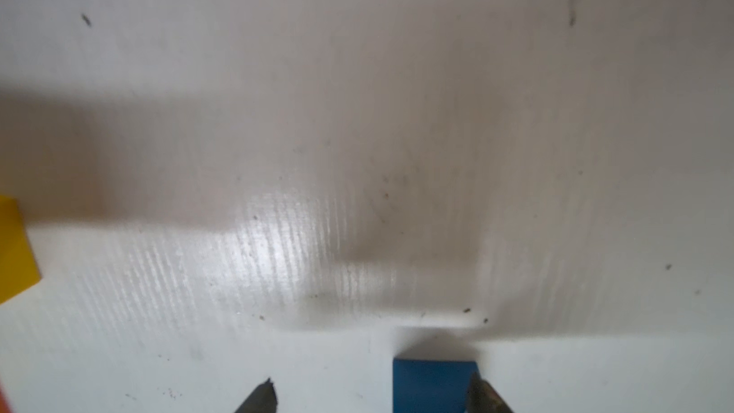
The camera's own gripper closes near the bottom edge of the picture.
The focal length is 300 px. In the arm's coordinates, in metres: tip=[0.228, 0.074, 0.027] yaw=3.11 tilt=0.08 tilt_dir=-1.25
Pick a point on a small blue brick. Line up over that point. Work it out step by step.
Small blue brick: pixel (430, 400)
Spot straight below the gripper: (367, 346)
Error right in the image ≈ 0.022 m
Error up in the image ≈ -0.006 m
Image right, in the arm's axes = (cos(yaw), sin(yaw)) = (cos(3.11), sin(3.11)) = (-1.000, 0.032)
Image up, in the arm's axes = (-sin(yaw), cos(yaw)) = (-0.032, -1.000)
Move = error right · image right + error up · image up = 0.022 · (-1.000, 0.032) + (-0.006) · (-0.032, -1.000) = (-0.022, 0.007) m
New position = tip + move = (0.228, 0.074) + (-0.022, 0.007) = (0.206, 0.081) m
Length of the move = √((-0.022)² + 0.007²) = 0.023 m
Already lined up (within 0.02 m)? 0.023 ≥ 0.02, so no
